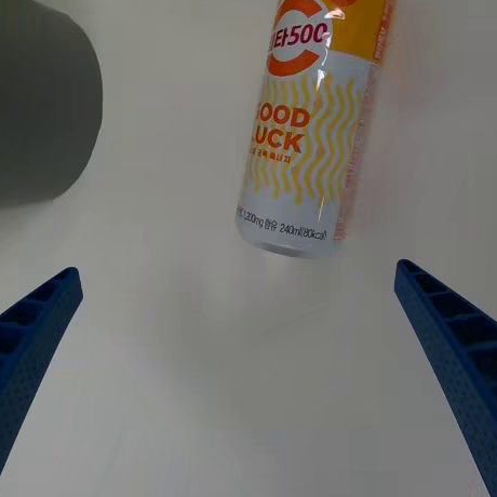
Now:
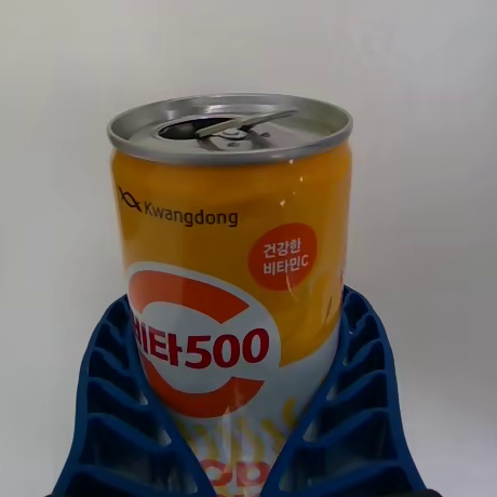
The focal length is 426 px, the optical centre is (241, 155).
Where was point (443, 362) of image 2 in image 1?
out of view
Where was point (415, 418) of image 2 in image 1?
out of view
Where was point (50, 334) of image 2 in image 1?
[174, 196]
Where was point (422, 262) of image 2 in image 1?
out of view
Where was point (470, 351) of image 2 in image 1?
out of view
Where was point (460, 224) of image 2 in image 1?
out of view
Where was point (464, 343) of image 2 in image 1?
out of view
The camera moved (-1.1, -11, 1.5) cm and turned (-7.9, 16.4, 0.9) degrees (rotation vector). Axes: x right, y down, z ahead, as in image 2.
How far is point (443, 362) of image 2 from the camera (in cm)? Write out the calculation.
In image 1: out of view, so can't triangulate
Depth by eye ≈ 19.1 cm
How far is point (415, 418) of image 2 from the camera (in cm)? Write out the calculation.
In image 1: out of view, so can't triangulate
Depth by eye ≈ 19.6 cm
